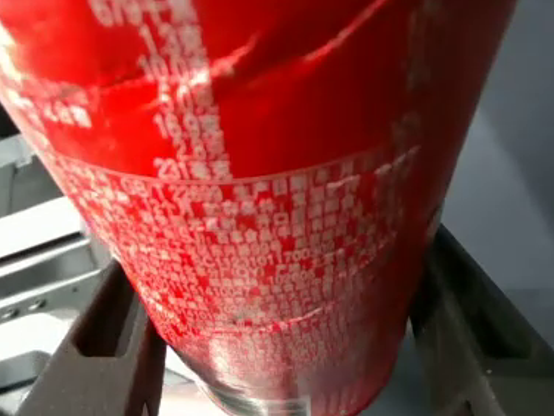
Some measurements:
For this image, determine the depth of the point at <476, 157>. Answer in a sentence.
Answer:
The depth at the point at <476, 157> is 10.1 inches.
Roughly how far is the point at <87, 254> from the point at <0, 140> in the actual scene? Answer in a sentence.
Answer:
The direct distance between the point at <87, 254> and the point at <0, 140> works out to 7.8 inches.
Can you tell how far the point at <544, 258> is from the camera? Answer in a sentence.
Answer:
From the viewpoint of this photo, the point at <544, 258> is 8.6 inches away.
